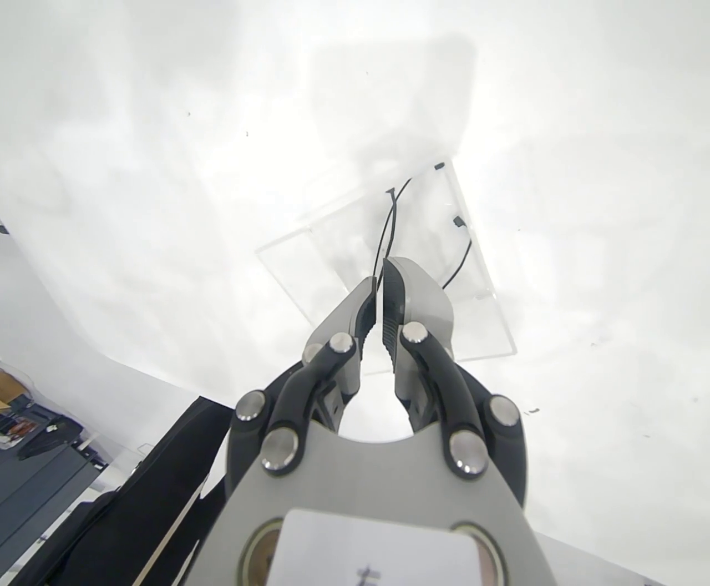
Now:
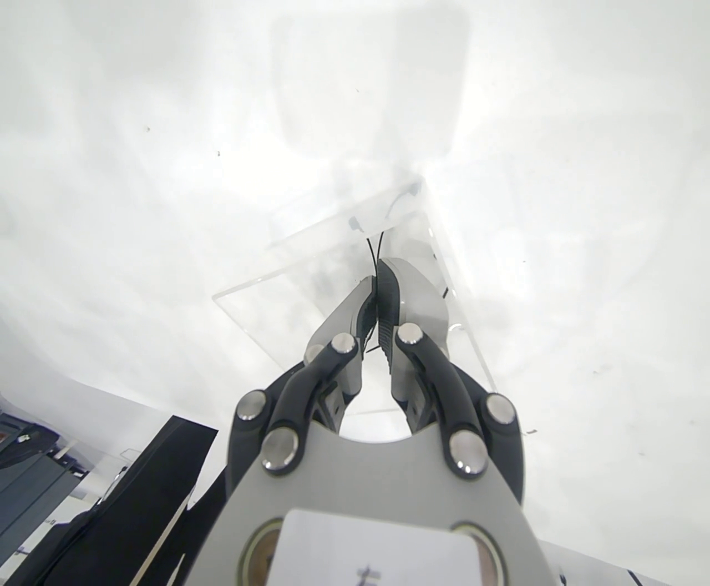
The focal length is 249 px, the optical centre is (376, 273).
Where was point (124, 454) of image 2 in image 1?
[141, 448]
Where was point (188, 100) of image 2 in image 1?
[224, 87]
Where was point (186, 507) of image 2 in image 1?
[199, 496]
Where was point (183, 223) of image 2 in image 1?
[214, 199]
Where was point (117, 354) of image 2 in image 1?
[147, 329]
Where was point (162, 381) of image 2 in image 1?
[186, 357]
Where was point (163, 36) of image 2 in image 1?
[206, 32]
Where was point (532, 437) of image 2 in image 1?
[535, 416]
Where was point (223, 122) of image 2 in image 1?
[252, 106]
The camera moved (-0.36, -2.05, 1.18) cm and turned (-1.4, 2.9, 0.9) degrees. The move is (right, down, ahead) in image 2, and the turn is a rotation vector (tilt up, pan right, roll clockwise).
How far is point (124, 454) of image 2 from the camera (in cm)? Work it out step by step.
Same point in image 1: (141, 448)
Lens distortion: small
Corrected for the turn = (141, 448) rotated by (1.4, -2.9, -0.9) degrees = (123, 451)
Disparity in y = 451 - 454 = -3 px, too small to triangulate
Depth ≈ 304.8 cm
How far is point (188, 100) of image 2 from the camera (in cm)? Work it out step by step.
Same point in image 1: (224, 87)
Lens distortion: small
Corrected for the turn = (224, 87) rotated by (1.4, -2.9, -0.9) degrees = (200, 73)
Disparity in y = 73 - 100 = -27 px
Pixels from centre = 73 - 273 = -200 px
Depth = (focal length * move down - pixels from centre * move ahead) / disparity = (249 * (-2.05) - (-200) * 1.18) / (-27) = (-510.45 - (-236)) / (-27) = -274.45 / (-27) = 10.2 cm
